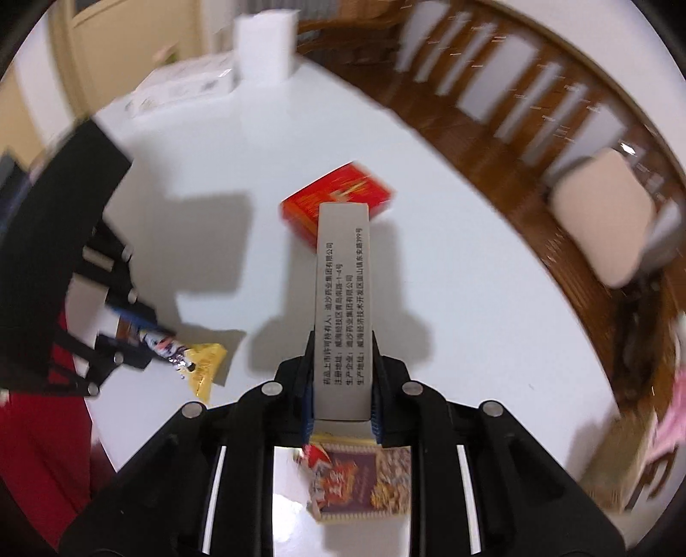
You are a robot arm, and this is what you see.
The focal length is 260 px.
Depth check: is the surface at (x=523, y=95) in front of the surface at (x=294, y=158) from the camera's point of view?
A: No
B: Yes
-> A
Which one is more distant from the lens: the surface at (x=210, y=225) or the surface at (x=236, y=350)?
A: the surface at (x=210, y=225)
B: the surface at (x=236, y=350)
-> A
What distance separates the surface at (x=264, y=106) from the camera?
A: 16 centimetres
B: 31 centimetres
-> B
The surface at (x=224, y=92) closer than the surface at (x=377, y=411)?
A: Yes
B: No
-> B
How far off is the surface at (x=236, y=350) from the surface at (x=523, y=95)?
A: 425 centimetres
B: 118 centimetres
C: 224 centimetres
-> B
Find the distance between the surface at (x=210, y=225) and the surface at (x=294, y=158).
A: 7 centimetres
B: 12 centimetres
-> B
